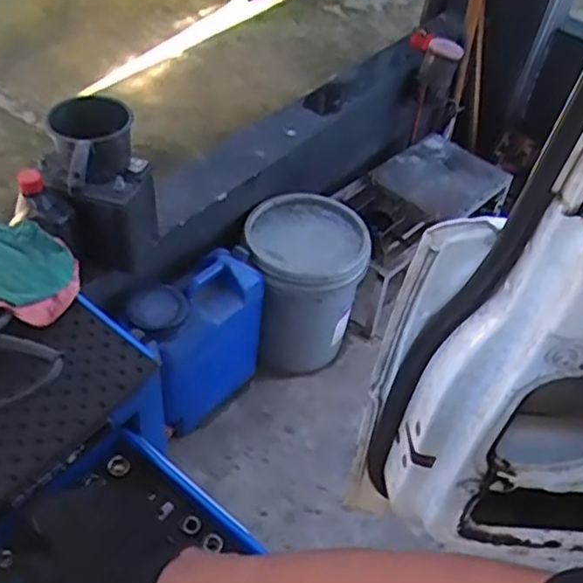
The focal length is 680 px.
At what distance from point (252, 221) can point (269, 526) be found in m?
0.673

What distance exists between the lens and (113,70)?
8.563ft

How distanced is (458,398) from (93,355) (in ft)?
1.070

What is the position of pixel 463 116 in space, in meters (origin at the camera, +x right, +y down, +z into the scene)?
(0.520, -0.528, 2.048)

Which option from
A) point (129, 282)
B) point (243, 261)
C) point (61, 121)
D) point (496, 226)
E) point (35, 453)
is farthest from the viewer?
point (243, 261)

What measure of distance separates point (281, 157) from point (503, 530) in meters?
1.122

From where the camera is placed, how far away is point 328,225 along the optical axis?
155.4 cm

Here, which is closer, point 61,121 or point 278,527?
point 61,121

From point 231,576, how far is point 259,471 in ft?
3.671

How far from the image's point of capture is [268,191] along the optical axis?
163.6 centimetres

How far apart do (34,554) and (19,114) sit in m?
2.195

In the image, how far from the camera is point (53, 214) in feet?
3.927

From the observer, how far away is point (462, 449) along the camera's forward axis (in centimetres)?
58.2

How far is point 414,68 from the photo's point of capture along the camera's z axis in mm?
1857

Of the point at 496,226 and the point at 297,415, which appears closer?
the point at 496,226

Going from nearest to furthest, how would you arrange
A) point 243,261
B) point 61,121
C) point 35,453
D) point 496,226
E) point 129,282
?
point 496,226 < point 35,453 < point 61,121 < point 129,282 < point 243,261

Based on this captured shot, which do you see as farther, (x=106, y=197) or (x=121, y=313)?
(x=121, y=313)

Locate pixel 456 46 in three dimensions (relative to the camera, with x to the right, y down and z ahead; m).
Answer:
(0.457, -0.677, 1.873)

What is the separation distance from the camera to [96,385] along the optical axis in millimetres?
606

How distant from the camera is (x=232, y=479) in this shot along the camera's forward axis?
1.539 m

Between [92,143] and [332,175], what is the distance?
741mm

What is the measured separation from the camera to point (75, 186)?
3.570ft

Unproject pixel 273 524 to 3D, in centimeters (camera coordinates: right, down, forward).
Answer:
(-3.9, 49.8, 147.8)
